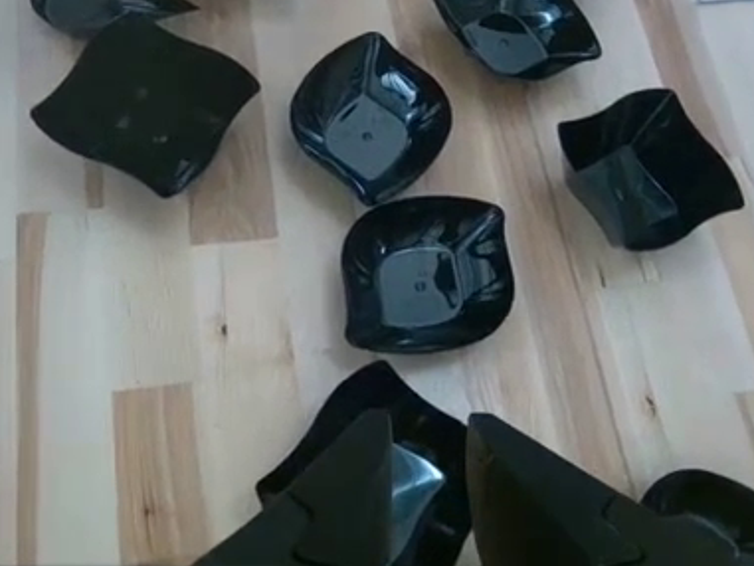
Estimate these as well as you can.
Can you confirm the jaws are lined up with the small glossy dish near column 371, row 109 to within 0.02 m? no
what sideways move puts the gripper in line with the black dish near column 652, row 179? It's 0.152 m right.
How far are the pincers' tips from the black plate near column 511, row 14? About 0.348 m.
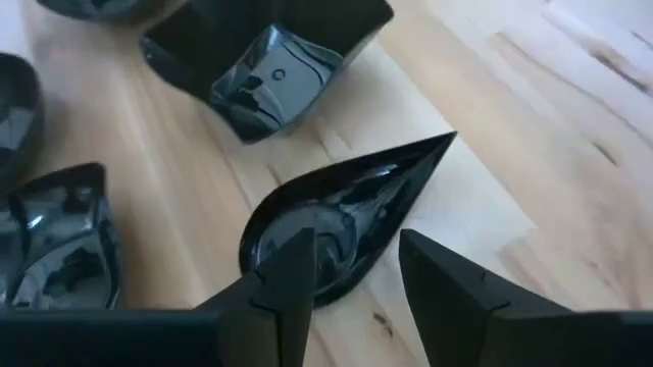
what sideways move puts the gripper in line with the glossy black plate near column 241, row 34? It's 0.053 m left.
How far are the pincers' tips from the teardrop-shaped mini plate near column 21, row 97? About 0.178 m.
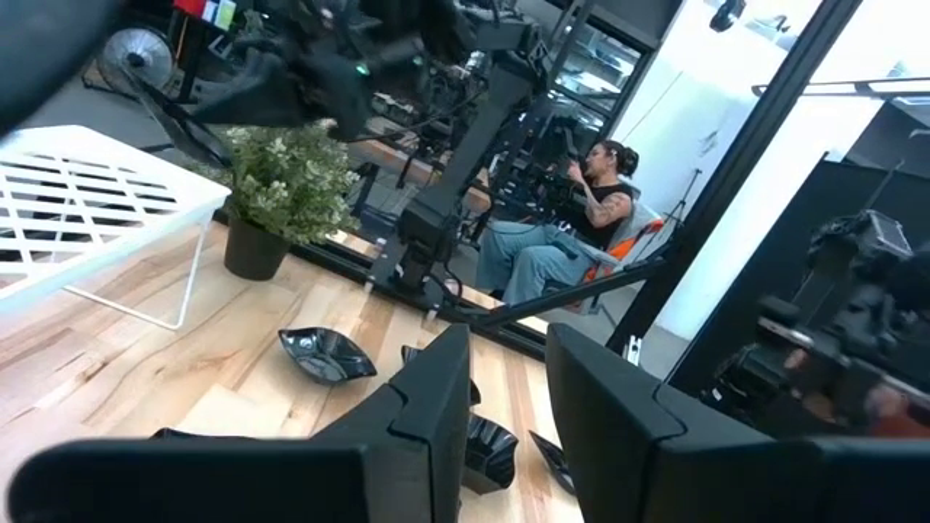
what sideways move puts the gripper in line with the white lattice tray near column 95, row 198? It's 0.280 m left.
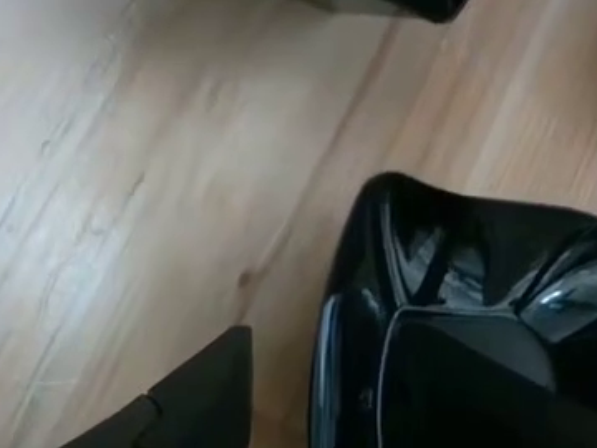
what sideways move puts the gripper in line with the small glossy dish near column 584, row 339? It's 0.050 m right.
